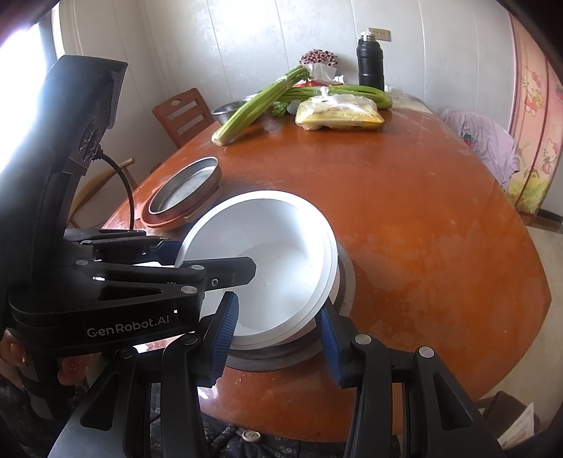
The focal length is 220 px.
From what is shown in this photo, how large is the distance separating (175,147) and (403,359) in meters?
1.656

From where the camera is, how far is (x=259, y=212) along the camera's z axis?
162 millimetres

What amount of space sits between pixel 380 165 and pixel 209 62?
1.293 metres

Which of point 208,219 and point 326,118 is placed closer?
point 208,219

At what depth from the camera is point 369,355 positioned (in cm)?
6.5

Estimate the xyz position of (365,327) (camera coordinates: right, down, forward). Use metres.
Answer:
(0.077, 0.075, 0.170)

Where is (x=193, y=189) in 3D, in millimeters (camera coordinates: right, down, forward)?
(-137, -84, 328)

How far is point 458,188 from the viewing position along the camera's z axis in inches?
10.55

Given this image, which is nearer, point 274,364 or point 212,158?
point 274,364

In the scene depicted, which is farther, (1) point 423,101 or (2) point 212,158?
(1) point 423,101

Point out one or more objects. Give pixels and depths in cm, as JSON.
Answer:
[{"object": "bowl", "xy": [266, 268], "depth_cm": 17.1}]

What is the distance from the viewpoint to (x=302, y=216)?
141mm

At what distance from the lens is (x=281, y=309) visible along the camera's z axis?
0.482 feet

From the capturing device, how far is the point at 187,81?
106.7 cm

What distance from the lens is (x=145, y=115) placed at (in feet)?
3.357

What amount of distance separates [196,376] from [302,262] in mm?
117

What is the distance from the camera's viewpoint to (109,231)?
0.127m

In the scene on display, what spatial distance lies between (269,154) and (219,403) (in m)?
0.417
